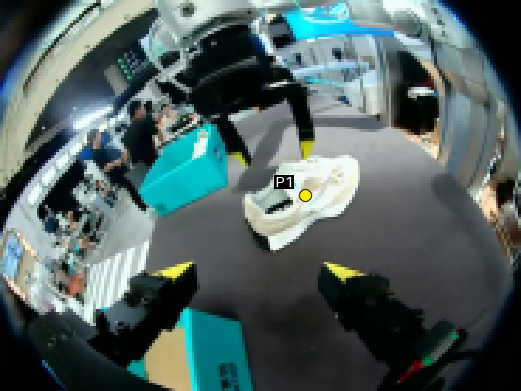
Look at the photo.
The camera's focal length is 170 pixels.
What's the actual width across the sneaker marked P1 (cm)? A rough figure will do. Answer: 13 centimetres or so.
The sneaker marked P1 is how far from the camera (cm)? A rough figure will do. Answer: Roughly 30 centimetres.
